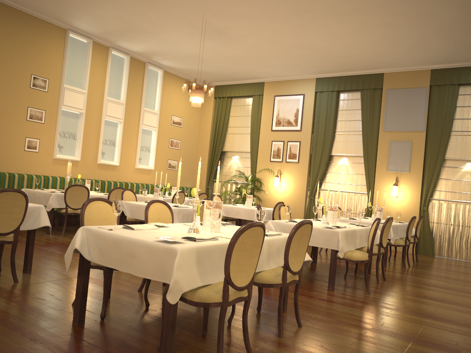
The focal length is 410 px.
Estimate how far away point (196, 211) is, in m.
3.612
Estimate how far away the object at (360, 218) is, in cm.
612.2
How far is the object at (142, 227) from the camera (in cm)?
335.1
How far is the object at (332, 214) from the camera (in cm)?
609.1
